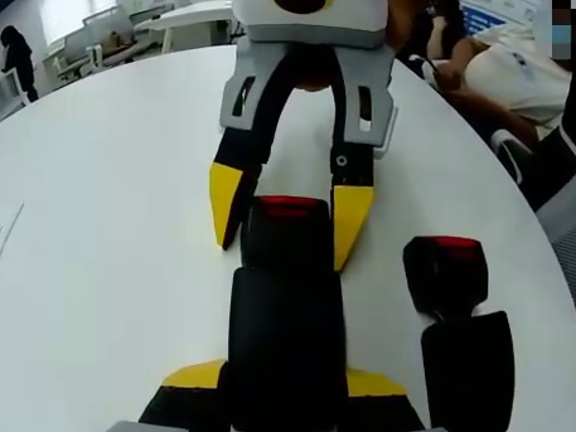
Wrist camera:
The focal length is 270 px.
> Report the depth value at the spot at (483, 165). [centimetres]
26.5
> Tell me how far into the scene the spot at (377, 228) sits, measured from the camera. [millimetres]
184
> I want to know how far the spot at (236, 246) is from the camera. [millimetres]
165
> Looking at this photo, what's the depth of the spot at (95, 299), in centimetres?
13.1
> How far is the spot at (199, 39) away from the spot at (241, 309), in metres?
2.612
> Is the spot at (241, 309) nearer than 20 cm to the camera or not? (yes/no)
Yes
